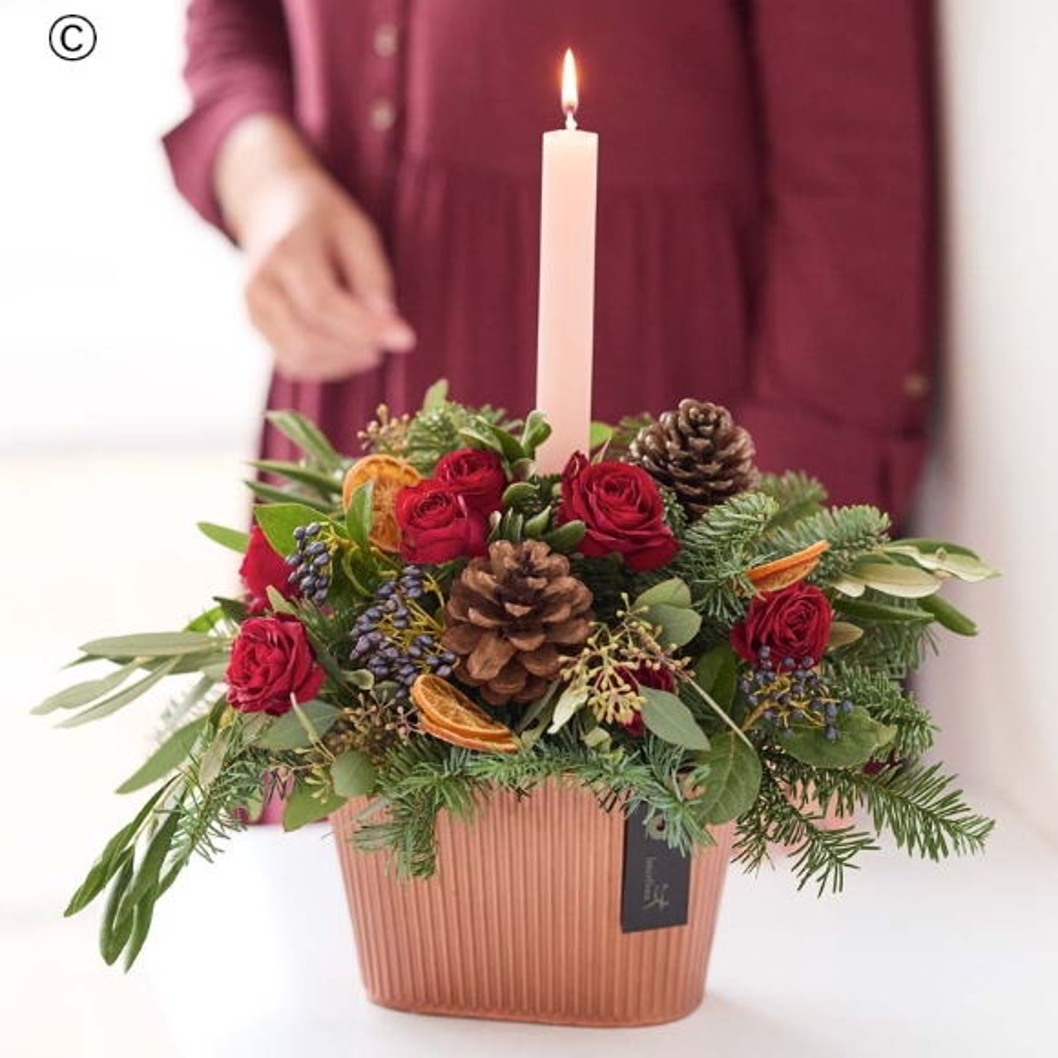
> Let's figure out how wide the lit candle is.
2.1 centimetres
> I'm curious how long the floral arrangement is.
36.5 centimetres
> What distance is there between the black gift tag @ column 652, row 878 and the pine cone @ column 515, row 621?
13.1 centimetres
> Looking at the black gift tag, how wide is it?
2.7 centimetres
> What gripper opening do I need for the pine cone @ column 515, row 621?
6.4 centimetres
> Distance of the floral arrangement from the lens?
81.5 centimetres
